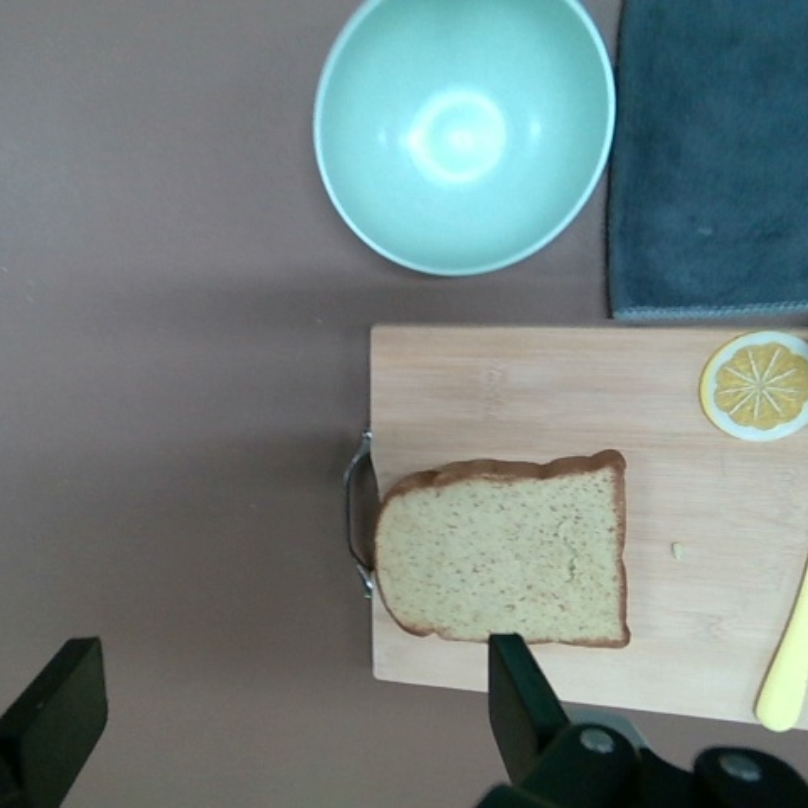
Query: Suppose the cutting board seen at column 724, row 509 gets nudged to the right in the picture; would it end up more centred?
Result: No.
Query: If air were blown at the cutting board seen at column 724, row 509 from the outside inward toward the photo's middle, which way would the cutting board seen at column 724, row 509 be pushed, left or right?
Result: Left.
